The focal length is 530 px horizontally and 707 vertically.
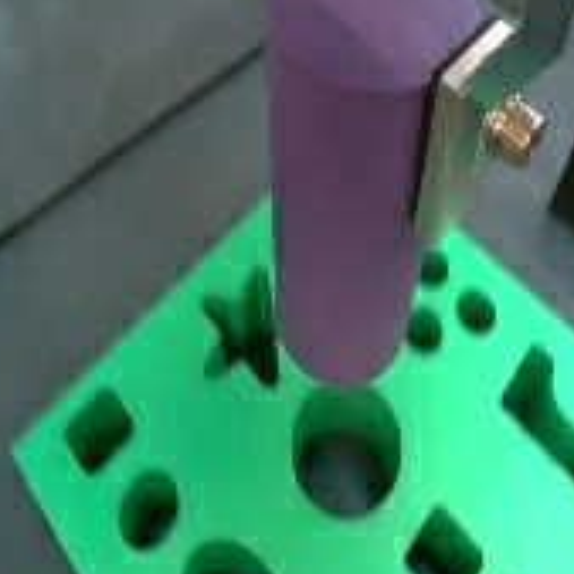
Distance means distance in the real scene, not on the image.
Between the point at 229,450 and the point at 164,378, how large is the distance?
0.145 feet

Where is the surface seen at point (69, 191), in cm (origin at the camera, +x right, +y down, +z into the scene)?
(-15.5, -5.2, 39.2)

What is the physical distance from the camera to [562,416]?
25.7cm

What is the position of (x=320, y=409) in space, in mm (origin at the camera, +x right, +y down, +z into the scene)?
(18, 48, 281)

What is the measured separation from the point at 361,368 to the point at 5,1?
324 mm

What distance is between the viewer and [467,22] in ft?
0.37

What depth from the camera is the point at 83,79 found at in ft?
1.27

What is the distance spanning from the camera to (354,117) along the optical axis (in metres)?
0.11

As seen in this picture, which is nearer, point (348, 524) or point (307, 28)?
point (307, 28)

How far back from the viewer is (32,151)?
37.4 cm

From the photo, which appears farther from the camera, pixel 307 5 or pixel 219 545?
pixel 219 545

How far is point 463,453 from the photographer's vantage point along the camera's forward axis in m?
0.25

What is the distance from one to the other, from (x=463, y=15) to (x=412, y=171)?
0.03 metres

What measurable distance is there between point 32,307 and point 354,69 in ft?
1.00

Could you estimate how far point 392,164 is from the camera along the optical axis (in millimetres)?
117

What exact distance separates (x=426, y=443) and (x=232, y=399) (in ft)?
0.31

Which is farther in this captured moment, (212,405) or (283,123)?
(212,405)

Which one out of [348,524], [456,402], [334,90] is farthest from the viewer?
[456,402]

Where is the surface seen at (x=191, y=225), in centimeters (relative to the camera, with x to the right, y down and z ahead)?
(-6.5, -3.2, 37.5)

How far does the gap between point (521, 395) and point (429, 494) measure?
8.6 centimetres

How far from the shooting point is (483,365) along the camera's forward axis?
26.8cm

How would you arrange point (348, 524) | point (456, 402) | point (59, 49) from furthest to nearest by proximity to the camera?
point (59, 49) > point (456, 402) > point (348, 524)

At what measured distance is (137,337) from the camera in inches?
11.09
